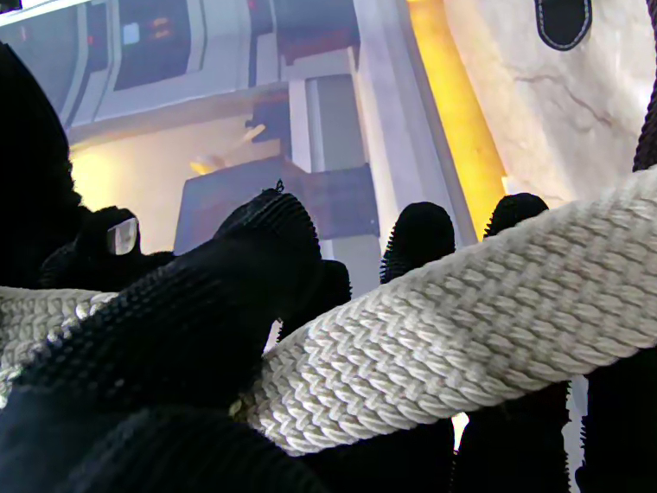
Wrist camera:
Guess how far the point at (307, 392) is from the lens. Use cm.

8

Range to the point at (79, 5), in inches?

38

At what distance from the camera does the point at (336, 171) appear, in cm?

63

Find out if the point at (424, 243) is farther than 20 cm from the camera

No

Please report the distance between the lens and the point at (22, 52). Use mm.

941

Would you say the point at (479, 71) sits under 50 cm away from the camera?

No

